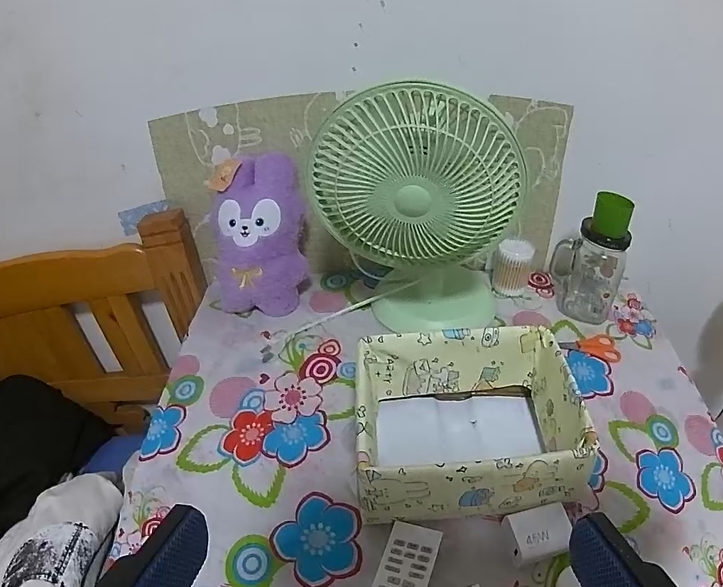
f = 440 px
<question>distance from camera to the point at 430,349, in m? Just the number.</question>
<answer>0.419</answer>
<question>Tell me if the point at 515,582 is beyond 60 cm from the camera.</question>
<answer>No</answer>
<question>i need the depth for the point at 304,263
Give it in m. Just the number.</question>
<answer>0.604</answer>
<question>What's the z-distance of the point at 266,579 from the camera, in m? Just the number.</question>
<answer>0.311</answer>
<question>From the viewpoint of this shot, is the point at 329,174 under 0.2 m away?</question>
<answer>No</answer>
